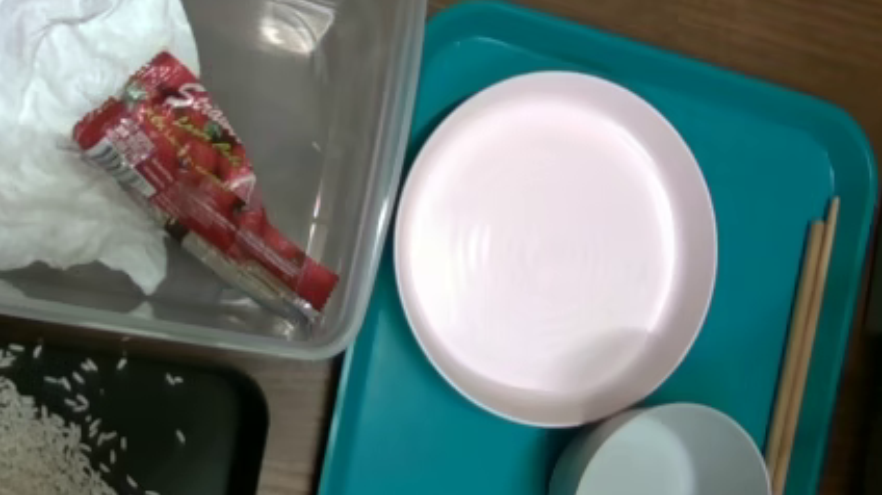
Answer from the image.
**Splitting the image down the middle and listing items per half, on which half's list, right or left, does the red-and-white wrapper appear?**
left

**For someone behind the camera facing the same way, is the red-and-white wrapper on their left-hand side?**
yes

